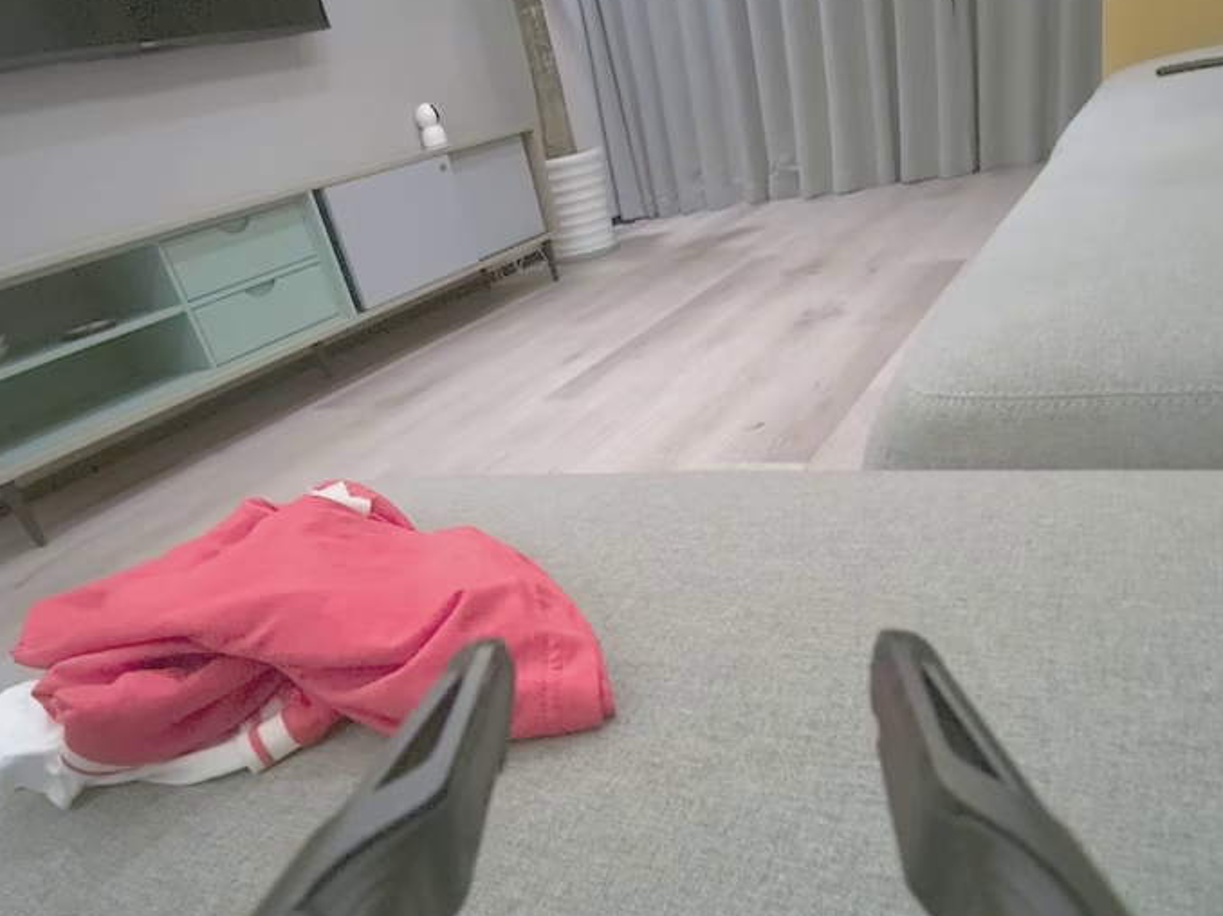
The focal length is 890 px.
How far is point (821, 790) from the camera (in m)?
0.231
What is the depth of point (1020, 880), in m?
0.075
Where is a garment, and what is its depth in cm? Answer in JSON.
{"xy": [302, 612], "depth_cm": 29.5}
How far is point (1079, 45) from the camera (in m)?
3.025
